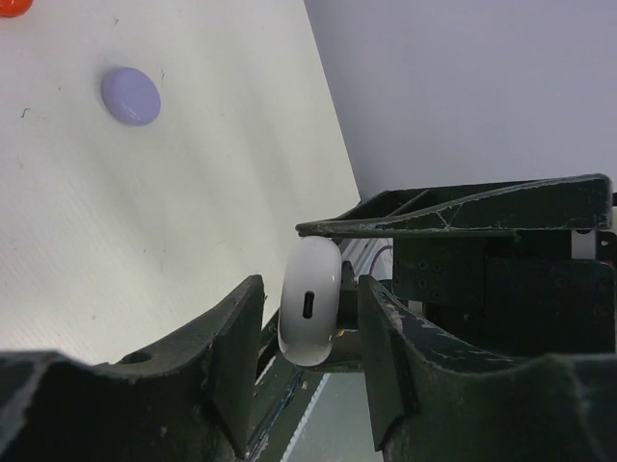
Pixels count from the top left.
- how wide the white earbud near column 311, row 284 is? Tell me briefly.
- 1.9 cm or so.
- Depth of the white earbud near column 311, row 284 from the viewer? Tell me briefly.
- That's 12.7 cm.
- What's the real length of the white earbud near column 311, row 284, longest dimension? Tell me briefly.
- Somewhere around 4.7 cm.
